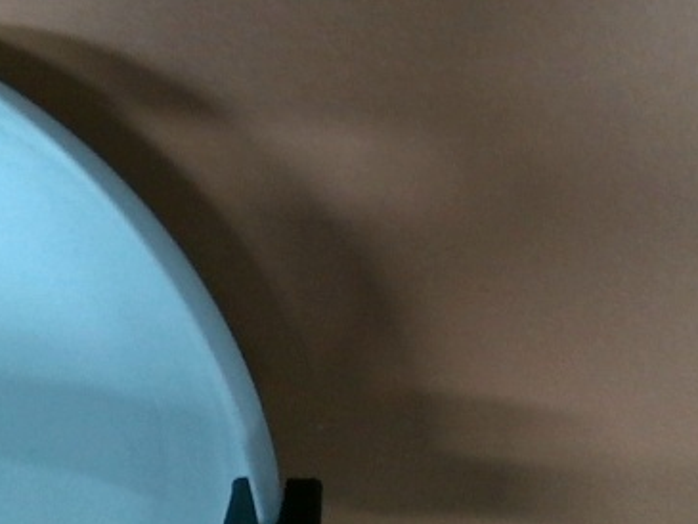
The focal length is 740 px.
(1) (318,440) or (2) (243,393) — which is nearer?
(2) (243,393)

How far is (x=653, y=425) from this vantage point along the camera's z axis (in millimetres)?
149

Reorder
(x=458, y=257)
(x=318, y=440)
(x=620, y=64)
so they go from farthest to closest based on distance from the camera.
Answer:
(x=318, y=440), (x=458, y=257), (x=620, y=64)

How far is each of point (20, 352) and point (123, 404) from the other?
1.11 inches

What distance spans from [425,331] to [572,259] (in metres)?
0.03

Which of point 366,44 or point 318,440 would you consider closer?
point 366,44

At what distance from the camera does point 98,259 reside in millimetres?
156

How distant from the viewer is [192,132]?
5.76 inches

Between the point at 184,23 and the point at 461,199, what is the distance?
62mm

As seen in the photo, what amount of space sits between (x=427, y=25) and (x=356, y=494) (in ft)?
0.35

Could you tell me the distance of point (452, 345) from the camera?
15.2 centimetres

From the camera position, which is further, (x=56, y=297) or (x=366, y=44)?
(x=56, y=297)

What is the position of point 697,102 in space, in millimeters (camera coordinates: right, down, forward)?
(58, -27, 124)

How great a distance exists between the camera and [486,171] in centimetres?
13.7

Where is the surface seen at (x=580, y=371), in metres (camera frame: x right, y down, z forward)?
(0.046, 0.022, 0.148)

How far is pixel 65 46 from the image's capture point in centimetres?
14.5

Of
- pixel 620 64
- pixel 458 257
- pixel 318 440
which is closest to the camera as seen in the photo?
pixel 620 64

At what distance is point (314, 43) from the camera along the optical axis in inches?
5.28

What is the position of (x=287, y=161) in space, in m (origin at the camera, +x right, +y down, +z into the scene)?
(-0.012, -0.020, 0.144)

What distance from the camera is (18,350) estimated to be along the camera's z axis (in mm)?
174

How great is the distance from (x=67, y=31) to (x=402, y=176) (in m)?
0.07

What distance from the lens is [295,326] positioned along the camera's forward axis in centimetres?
15.9

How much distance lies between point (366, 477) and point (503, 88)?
0.302ft
